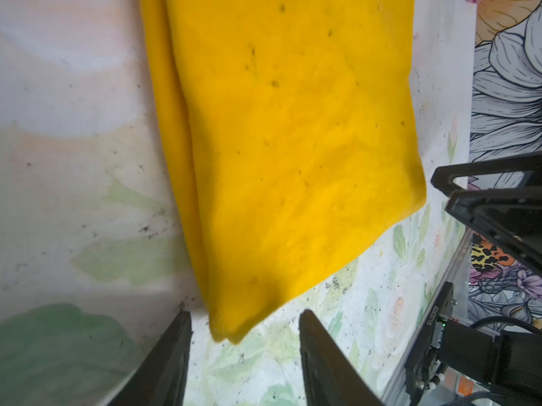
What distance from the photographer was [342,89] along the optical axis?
0.392 ft

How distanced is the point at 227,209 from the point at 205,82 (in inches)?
1.65

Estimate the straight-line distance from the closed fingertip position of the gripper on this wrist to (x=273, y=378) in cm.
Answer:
7.6

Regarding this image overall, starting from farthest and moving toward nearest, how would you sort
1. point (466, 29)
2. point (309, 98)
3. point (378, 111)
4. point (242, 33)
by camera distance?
point (466, 29), point (378, 111), point (309, 98), point (242, 33)

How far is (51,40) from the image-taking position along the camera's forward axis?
2.30 inches

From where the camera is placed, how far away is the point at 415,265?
320mm

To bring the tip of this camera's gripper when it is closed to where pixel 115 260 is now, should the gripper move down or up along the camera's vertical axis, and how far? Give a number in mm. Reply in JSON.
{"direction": "up", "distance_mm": 29}

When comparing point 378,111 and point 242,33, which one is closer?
point 242,33

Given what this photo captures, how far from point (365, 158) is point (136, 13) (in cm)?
12.5

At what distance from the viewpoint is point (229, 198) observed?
0.084 meters

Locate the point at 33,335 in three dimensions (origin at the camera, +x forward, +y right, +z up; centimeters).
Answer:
(6.4, -7.3, -3.8)

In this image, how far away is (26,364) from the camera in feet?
0.208

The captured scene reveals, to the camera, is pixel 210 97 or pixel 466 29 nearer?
pixel 210 97

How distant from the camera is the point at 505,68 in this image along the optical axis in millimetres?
468

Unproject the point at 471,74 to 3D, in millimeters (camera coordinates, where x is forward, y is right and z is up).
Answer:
(422, 337, 205)

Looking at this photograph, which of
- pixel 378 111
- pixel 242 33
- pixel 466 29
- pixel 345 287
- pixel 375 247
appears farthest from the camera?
pixel 466 29

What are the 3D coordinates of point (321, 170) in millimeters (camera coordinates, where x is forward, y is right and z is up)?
(115, 24, 15)

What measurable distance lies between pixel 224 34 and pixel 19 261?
93mm

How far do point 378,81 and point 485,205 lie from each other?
10.1cm

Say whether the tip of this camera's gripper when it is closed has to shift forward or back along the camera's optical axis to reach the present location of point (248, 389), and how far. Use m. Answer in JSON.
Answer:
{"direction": "forward", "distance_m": 0.037}

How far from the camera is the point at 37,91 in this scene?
0.190 ft

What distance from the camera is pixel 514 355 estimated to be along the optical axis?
32.0 cm

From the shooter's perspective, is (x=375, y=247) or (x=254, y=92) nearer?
(x=254, y=92)

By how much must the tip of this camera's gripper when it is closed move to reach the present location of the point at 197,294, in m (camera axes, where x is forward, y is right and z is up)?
(0.007, -0.023, 0.009)

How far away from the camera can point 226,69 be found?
0.078 metres

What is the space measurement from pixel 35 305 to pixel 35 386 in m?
0.025

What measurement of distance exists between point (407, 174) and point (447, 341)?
0.324 metres
